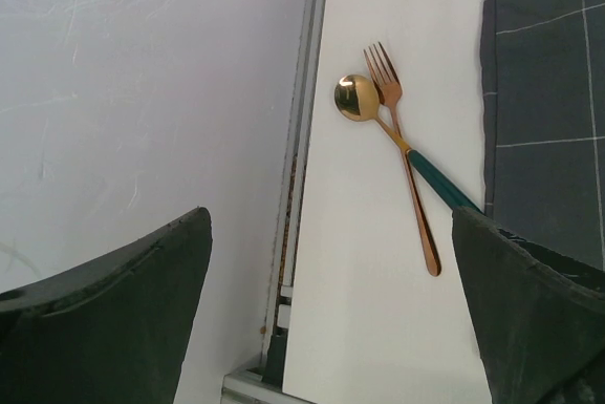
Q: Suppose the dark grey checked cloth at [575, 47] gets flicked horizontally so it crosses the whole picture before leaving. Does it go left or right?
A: left
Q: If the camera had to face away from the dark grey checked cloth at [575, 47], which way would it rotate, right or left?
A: left
